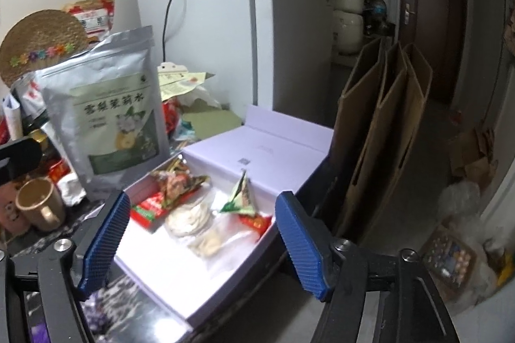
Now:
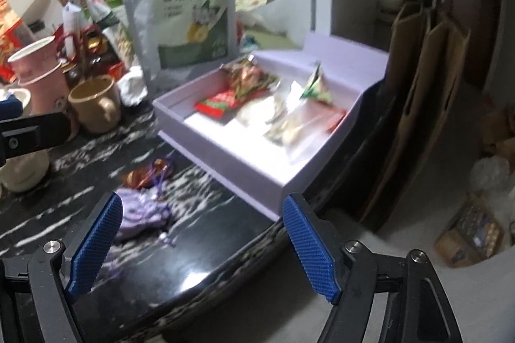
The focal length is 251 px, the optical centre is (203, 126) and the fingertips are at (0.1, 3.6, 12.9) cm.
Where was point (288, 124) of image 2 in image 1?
[210, 240]
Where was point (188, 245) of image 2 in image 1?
out of view
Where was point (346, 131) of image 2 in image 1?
[270, 238]
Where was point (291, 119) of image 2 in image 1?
[211, 236]
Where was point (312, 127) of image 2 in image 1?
[233, 244]
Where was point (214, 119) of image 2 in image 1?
[144, 226]
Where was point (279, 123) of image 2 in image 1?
[201, 236]
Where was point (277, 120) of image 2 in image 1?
[201, 232]
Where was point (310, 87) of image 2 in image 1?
[231, 201]
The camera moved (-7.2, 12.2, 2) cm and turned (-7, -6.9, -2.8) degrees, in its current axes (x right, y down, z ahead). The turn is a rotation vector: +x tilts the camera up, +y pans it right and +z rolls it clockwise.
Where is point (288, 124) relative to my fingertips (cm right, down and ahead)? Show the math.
In image 1: (210, 240)
Lens distortion: too large to triangulate
Estimated depth ≈ 31.4 cm
Right of the camera ≈ 11.2 cm
Down from the camera ≈ -0.3 cm
From the fingertips = (right, down, depth) − fingertips = (11.2, -0.3, 31.4) − (0.1, 3.6, 12.9) = (11.1, -3.9, 18.5) cm
Is that point where the fingertips would close? no
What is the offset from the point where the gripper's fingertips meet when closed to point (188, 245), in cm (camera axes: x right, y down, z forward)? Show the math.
In image 1: out of view, so can't triangulate
Estimated depth ≈ 23.4 cm
Right of the camera ≈ -1.5 cm
Down from the camera ≈ 12.1 cm
From the fingertips = (right, down, depth) − fingertips = (-1.5, 12.1, 23.4) − (0.1, 3.6, 12.9) = (-1.6, 8.5, 10.5) cm
Is that point where the fingertips would close? no
